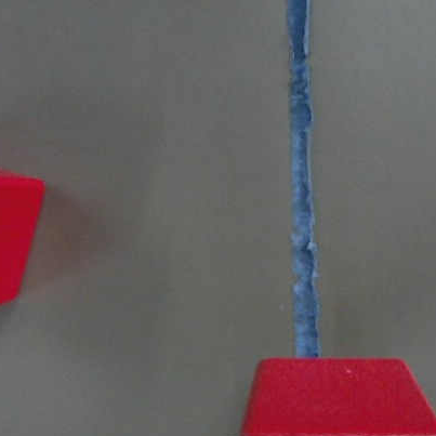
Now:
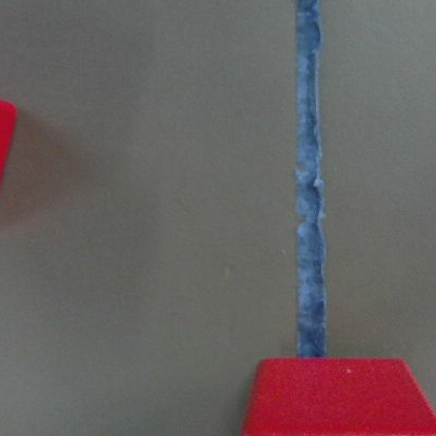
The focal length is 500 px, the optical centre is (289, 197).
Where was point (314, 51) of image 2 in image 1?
[306, 129]
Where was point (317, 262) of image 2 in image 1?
[312, 317]
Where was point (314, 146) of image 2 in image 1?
[307, 213]
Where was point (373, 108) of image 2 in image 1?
[359, 179]
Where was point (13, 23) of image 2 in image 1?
[40, 108]
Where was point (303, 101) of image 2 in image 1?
[297, 173]
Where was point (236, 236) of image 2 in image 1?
[239, 294]
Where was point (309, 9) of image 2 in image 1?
[301, 92]
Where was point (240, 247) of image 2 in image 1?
[243, 304]
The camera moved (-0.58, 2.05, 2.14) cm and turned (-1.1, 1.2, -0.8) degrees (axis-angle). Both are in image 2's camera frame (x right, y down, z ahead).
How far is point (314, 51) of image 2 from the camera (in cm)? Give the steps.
Same point in image 1: (306, 129)
Lens distortion: small
Corrected for the turn = (306, 129) rotated by (1.1, -1.2, 0.8) degrees = (297, 119)
Shift in y = 119 - 51 = 68 px
Pixels from centre = 119 - 197 = -78 px
Depth = (focal length * move down - pixels from centre * move ahead) / shift = (500 * 2.05 - (-78) * 2.14) / 68 = (1025 - (-166.92)) / 68 = 1191.92 / 68 = 17.5 cm
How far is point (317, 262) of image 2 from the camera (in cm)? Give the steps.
Same point in image 1: (312, 317)
Lens distortion: small
Corrected for the turn = (312, 317) rotated by (1.1, -1.2, 0.8) degrees = (300, 307)
Shift in y = 307 - 262 = 45 px
Pixels from centre = 307 - 197 = 110 px
Depth = (focal length * move down - pixels from centre * move ahead) / shift = (500 * 2.05 - 110 * 2.14) / 45 = (1025 - 235.4) / 45 = 789.6 / 45 = 17.5 cm
